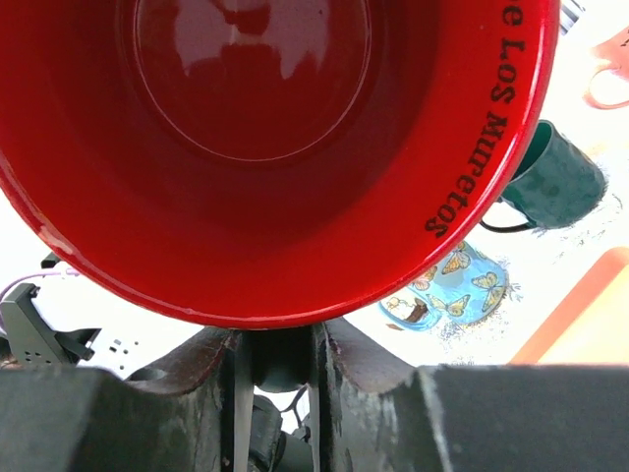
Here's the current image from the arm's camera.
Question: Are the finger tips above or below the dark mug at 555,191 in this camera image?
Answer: Below.

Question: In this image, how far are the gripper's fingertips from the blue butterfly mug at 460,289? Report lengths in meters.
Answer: 0.360 meters.

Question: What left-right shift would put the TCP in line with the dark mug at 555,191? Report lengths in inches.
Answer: Right by 10.7 inches.

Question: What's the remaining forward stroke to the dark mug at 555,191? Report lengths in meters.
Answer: 0.227 meters.

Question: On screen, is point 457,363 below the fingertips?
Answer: Yes.

